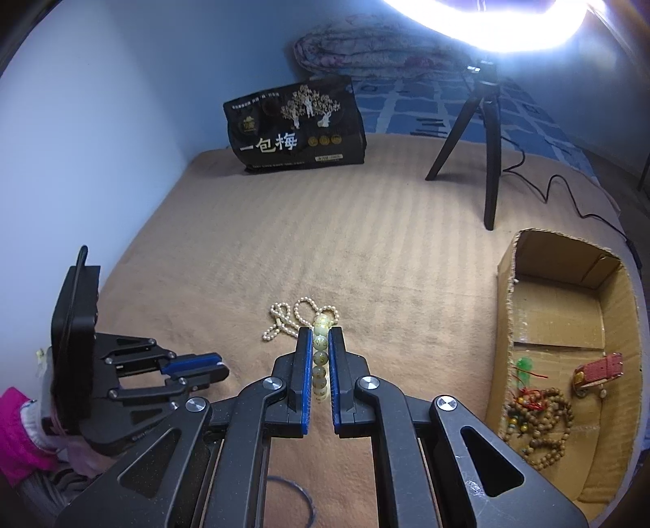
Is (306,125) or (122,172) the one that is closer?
(306,125)

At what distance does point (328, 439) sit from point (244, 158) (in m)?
0.45

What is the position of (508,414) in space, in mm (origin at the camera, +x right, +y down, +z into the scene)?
(156, 120, 136)

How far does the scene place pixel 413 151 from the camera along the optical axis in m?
0.38

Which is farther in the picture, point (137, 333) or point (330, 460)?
point (137, 333)

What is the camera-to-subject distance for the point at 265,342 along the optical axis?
245 millimetres

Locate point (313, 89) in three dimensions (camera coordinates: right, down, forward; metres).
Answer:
(-0.009, -0.276, 0.310)

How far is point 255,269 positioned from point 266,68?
86.4 centimetres

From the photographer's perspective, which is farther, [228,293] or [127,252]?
[127,252]

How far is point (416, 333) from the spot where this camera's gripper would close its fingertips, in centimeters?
12.1

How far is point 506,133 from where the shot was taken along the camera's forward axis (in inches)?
15.20

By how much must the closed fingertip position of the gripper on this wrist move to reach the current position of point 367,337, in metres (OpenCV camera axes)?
(0.042, 0.026, 0.093)

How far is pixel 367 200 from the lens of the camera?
1.085 ft

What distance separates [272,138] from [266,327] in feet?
1.03

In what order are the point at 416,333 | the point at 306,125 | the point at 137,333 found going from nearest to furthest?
1. the point at 416,333
2. the point at 137,333
3. the point at 306,125

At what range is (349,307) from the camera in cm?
24.5

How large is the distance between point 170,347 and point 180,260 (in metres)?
0.15

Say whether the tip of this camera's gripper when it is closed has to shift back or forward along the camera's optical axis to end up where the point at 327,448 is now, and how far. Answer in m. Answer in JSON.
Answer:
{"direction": "forward", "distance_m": 0.042}

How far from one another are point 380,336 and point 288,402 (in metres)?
0.16

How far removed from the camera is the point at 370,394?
0.240 feet

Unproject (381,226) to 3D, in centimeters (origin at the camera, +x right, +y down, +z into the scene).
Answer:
(7.6, -5.4, 29.7)

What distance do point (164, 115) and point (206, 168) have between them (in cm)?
19.9

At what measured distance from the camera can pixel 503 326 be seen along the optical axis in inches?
6.07

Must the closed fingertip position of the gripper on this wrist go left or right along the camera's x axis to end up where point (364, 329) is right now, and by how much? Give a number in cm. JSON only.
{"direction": "right", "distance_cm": 4.1}

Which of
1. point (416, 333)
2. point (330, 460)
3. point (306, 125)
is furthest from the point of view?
point (306, 125)

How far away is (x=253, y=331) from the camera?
0.839ft

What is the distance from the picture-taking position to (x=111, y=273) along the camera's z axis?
16.23 inches
